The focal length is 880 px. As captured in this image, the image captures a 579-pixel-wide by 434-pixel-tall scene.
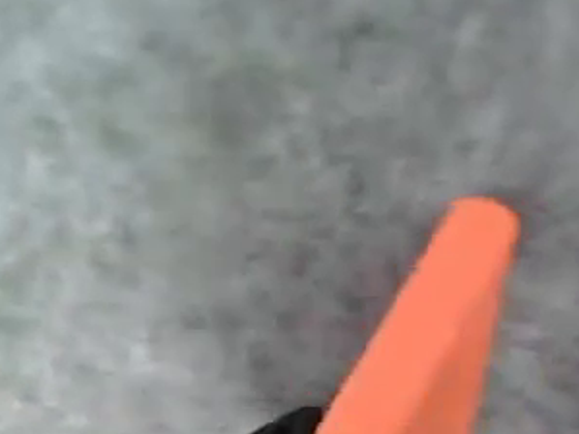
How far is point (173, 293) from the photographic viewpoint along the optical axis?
0.117 meters

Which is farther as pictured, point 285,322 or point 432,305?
point 285,322

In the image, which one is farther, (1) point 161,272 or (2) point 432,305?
(1) point 161,272

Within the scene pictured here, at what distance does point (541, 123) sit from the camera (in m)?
0.104

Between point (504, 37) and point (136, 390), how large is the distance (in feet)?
0.220

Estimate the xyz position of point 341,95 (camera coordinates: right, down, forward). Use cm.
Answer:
(0.6, -1.4, 10.7)

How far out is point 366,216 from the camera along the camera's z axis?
0.110 meters

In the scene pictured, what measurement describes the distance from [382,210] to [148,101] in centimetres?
3.2

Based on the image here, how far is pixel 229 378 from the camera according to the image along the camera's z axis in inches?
4.69

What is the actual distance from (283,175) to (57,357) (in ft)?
0.136

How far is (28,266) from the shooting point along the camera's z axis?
4.72 inches

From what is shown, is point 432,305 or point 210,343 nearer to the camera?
point 432,305

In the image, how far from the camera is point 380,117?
10.7 centimetres

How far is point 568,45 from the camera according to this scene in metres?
0.101

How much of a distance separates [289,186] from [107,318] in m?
0.031

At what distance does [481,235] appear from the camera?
0.335 feet

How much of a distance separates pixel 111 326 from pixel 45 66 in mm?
34

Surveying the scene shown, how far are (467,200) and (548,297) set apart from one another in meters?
0.017

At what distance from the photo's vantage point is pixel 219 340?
0.118 m

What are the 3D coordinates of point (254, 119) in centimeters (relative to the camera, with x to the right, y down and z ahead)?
(-0.4, -1.2, 11.0)

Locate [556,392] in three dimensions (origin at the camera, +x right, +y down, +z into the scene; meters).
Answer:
(0.035, 0.023, 0.112)
